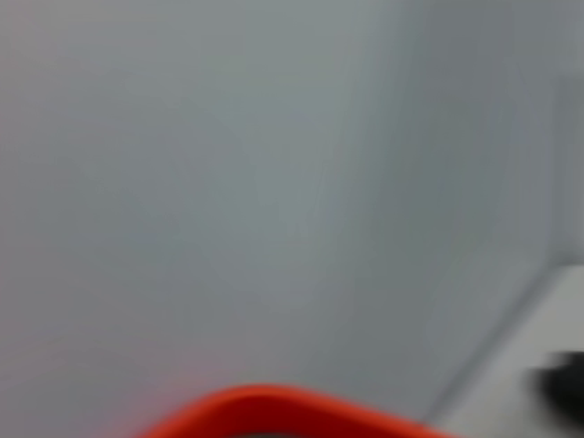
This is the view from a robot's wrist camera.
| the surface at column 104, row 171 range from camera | 35 cm |
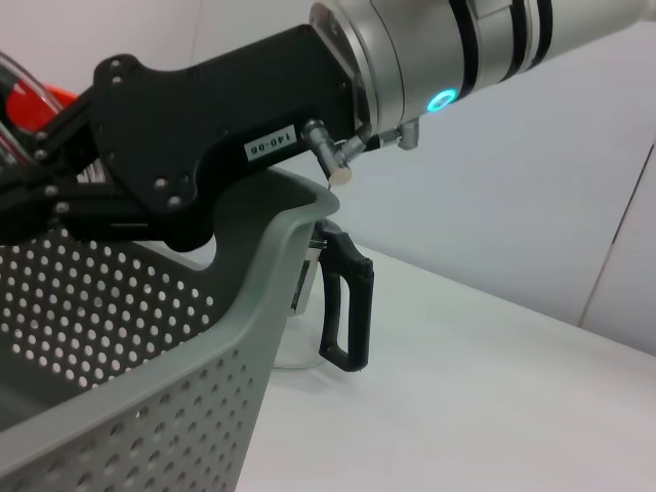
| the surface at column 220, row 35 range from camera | 75 cm |
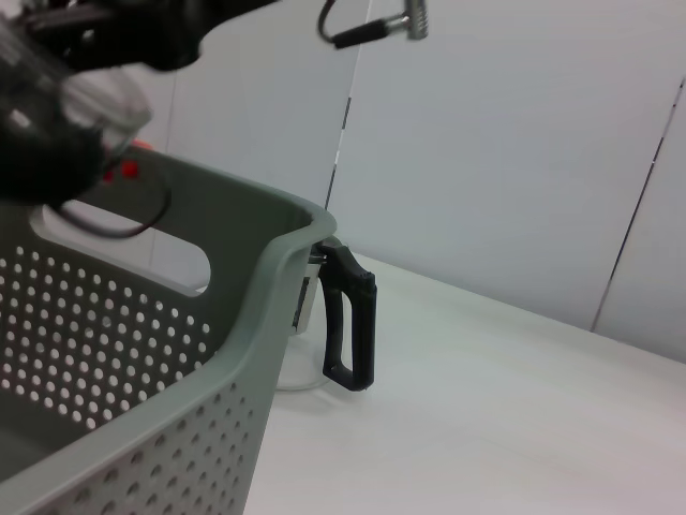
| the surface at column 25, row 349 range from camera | 36 cm |
